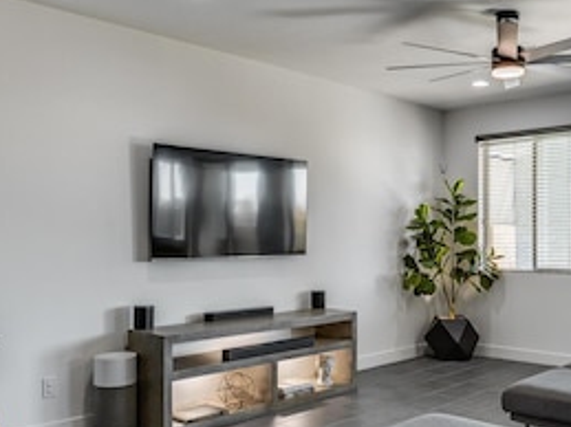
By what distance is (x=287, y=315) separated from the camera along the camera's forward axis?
5172 mm

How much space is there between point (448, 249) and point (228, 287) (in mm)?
2586

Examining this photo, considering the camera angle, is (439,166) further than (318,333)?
Yes

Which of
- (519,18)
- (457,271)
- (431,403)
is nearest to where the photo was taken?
(519,18)

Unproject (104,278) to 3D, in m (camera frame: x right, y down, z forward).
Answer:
(-1.18, 0.45, 4.43)

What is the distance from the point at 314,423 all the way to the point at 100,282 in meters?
1.75

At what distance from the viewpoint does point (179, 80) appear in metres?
4.84

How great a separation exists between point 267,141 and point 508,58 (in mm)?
2269

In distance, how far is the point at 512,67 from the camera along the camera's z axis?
3654 millimetres

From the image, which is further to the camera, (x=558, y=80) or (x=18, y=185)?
(x=558, y=80)

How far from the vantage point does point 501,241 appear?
256 inches

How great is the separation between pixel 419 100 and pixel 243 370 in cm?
339

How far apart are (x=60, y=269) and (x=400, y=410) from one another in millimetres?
2556

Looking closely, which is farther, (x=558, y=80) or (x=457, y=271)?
(x=457, y=271)

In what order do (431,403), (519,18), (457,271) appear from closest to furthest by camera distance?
(519,18) < (431,403) < (457,271)

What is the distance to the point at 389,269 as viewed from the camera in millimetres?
6306

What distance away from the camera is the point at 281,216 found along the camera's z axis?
525cm

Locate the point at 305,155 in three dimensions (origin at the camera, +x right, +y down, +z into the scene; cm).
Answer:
(21, -51, 561)

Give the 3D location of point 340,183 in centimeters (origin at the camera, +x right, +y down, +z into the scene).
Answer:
(55, -27, 589)

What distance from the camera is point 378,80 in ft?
18.7

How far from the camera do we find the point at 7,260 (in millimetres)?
4041

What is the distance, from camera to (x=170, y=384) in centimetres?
413

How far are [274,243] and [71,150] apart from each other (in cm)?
169
